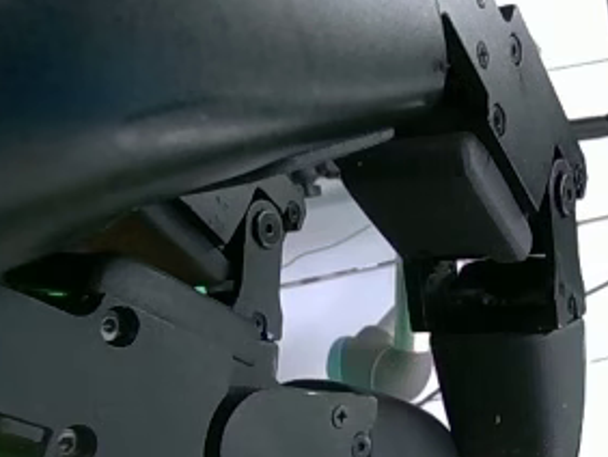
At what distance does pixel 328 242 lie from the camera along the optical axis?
1.979 metres

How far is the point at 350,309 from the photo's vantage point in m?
2.023

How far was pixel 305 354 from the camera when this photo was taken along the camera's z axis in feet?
6.667

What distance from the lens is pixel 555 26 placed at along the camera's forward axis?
83.93 inches
